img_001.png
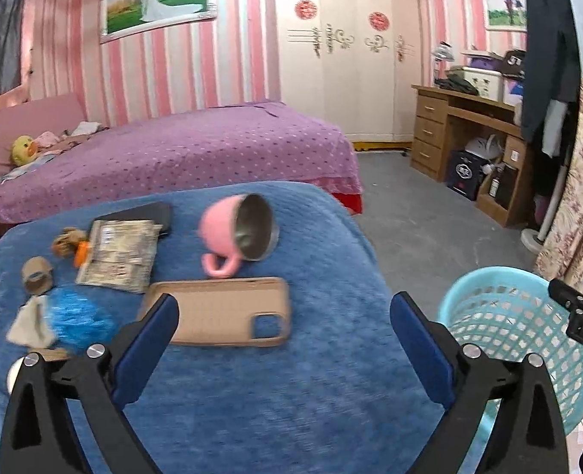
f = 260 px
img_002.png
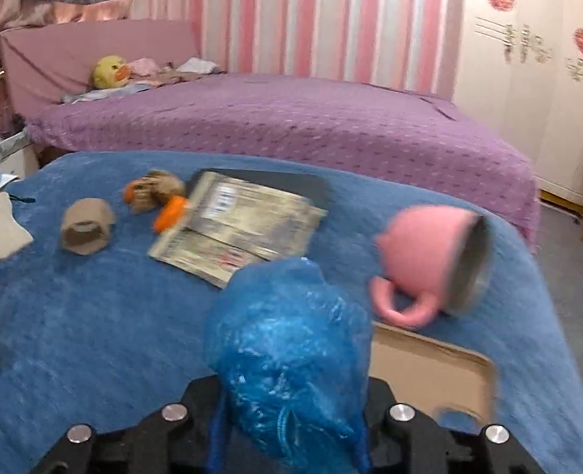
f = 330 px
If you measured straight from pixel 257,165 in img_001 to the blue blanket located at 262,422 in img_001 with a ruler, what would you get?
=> The 3D distance between pixel 257,165 in img_001 and the blue blanket located at 262,422 in img_001 comes to 922 millimeters.
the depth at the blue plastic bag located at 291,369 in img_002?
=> Relative to the camera, the blue plastic bag located at 291,369 in img_002 sits at a depth of 76 millimeters.
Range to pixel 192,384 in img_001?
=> The distance between the lens and pixel 192,384 in img_001 is 179 millimeters.
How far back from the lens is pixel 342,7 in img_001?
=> From where the picture was taken, pixel 342,7 in img_001 is about 1723 millimeters away.
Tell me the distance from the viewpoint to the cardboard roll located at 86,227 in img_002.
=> From the lens, the cardboard roll located at 86,227 in img_002 is about 259 millimeters away.
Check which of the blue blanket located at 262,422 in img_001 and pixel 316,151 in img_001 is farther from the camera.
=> Between the blue blanket located at 262,422 in img_001 and pixel 316,151 in img_001, the one lying at greater depth is pixel 316,151 in img_001.
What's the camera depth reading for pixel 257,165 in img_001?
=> From the lens, pixel 257,165 in img_001 is about 976 millimeters away.
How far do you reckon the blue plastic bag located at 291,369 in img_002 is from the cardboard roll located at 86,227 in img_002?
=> The straight-line distance between the blue plastic bag located at 291,369 in img_002 and the cardboard roll located at 86,227 in img_002 is 268 millimeters.
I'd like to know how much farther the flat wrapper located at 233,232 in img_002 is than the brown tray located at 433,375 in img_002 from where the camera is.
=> The depth gap between the brown tray located at 433,375 in img_002 and the farther flat wrapper located at 233,232 in img_002 is 88 millimeters.
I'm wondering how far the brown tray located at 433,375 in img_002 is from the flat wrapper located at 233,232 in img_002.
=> A string stretched from the flat wrapper located at 233,232 in img_002 to the brown tray located at 433,375 in img_002 would measure 182 millimeters.
